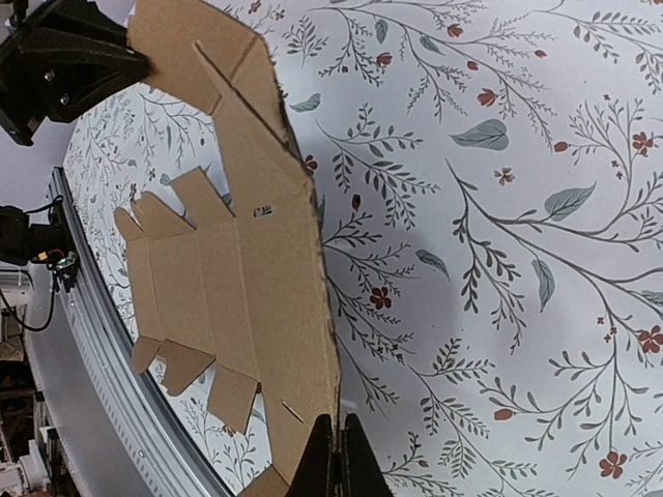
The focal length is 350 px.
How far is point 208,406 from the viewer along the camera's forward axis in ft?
0.874

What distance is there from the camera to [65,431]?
1.760 feet

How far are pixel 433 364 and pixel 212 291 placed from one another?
0.165m

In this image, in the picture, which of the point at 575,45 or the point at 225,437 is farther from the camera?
the point at 225,437

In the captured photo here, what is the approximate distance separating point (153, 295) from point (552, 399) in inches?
13.59

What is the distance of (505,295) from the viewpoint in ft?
0.574

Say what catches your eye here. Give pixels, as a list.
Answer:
- cardboard (249, 259)

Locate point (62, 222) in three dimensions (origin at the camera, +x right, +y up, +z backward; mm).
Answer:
(-483, 44, -503)

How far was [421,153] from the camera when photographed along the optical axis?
203mm

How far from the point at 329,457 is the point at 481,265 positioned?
0.145m

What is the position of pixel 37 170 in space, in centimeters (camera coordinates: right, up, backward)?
(-64.2, 16.6, -57.0)

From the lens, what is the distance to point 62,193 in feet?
1.763

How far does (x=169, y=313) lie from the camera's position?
304 mm

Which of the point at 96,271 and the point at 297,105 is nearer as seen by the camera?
the point at 297,105

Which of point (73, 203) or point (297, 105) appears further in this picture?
point (73, 203)

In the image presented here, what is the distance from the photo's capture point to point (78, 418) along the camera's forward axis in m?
0.480

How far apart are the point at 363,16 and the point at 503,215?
0.181 meters

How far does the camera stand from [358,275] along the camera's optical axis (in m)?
0.220
